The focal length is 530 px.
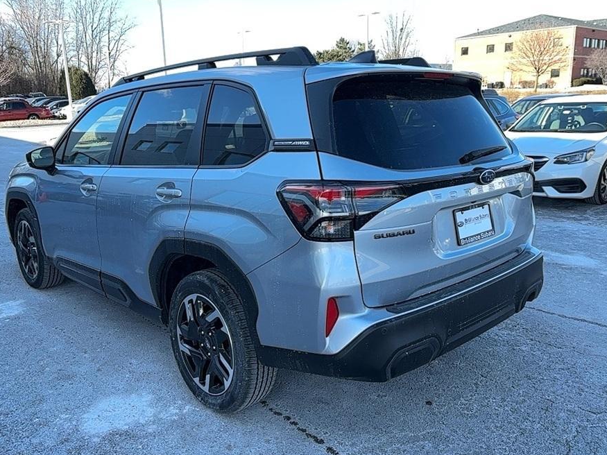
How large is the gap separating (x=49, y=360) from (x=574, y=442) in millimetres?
3144

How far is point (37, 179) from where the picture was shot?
4.30 metres

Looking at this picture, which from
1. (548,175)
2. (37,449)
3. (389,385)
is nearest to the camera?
(37,449)

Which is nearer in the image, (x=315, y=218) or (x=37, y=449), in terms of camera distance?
(x=315, y=218)

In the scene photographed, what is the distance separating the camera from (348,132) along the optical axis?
2.37 m

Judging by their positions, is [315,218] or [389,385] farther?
[389,385]

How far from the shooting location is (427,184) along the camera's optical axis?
7.85 feet

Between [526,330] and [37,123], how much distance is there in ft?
110

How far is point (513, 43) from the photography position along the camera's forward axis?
6809cm

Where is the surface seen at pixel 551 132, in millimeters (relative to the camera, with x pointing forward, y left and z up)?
(8394, -3925, 1514)

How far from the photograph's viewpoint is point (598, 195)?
25.3 feet

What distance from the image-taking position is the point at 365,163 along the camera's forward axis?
7.58 feet

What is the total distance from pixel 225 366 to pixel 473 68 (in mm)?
80204

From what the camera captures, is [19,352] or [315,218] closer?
[315,218]

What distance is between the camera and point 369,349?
7.45 feet

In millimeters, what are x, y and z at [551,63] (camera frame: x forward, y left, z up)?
(55909, -26221, 17381)

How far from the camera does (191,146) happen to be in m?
2.94

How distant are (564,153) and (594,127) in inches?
42.6

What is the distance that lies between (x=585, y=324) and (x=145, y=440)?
3.16m

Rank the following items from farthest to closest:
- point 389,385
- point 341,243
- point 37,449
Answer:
point 389,385 > point 37,449 > point 341,243

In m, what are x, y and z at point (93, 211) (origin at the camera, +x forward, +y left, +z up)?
(3.57, 1.43, 0.11)

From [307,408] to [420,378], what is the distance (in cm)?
75

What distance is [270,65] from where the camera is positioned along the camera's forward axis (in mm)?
2836
